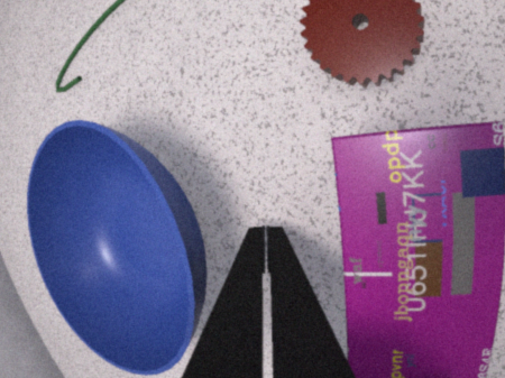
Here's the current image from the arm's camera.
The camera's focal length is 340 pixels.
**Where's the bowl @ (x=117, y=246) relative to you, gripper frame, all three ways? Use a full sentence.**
Along the gripper's own axes, the bowl @ (x=117, y=246) is offset from the fingertips by 104 mm left, 42 mm down and 42 mm forward.

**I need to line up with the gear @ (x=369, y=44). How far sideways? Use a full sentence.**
The left/right gap between the gripper fingers and the gear @ (x=369, y=44) measures 41 mm right.

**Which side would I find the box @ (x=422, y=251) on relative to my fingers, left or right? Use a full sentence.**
For alignment with the box @ (x=422, y=251), the direction of travel is right.

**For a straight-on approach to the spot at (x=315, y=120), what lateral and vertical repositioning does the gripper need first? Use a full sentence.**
Relative to where the gripper currently aims, the spot at (x=315, y=120) lies 23 mm right and 56 mm up.

